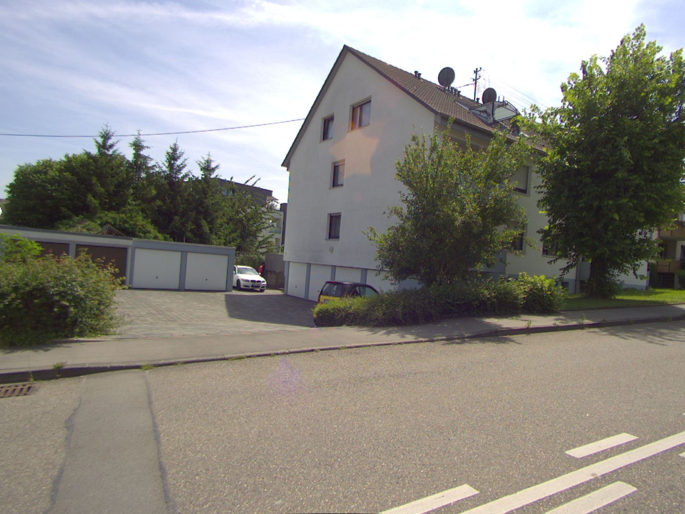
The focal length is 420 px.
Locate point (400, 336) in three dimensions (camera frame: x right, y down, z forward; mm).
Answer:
(1035, 1361, 7565)

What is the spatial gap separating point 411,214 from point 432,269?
4.94 feet

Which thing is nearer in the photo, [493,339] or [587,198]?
[493,339]

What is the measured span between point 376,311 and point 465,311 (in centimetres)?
258

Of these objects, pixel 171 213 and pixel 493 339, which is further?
pixel 171 213

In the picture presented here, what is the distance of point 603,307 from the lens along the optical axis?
1244 cm

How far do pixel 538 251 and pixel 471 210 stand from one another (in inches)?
495

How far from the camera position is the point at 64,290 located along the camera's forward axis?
6.40 meters

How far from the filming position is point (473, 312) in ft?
34.2

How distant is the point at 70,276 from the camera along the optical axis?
21.6ft

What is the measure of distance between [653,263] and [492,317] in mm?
30806

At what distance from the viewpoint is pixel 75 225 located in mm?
22479

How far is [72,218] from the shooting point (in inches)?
914

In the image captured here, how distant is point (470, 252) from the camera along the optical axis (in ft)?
35.0

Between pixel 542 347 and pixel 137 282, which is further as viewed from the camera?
pixel 137 282

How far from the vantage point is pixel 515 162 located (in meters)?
10.6

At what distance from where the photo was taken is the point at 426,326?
28.6 ft

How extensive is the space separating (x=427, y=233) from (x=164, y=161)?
81.6 ft

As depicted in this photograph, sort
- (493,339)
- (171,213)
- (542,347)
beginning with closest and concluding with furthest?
(542,347)
(493,339)
(171,213)

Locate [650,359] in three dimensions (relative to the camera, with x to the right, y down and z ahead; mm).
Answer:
(4712, 1504, 6500)

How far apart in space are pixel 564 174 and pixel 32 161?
93.9 ft

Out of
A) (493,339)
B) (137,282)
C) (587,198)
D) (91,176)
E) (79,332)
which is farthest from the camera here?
(91,176)

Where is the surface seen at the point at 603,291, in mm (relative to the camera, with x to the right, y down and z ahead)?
(9858, 1268, 16086)
